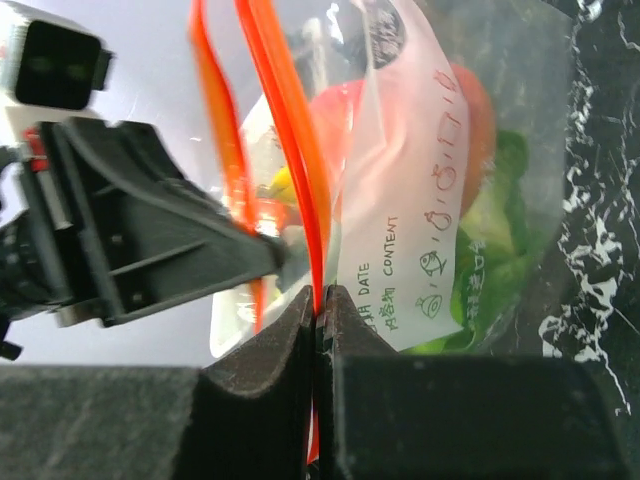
Which object, the surface at (613, 66) or the surface at (120, 292), has more distance to the camera? Answer: surface at (613, 66)
Tell me the distance from the viewpoint to the surface at (139, 261). Measure in millimetres. No need to be exact. Just the number. Answer: 209
How far do you reckon the surface at (139, 261) is from the surface at (166, 214), in millimetres? No need to be exact. Just the number. Answer: 26
How far is the surface at (218, 327) from me, looking through this camera, in millimetres? No need to be exact. Just the number. Answer: 622
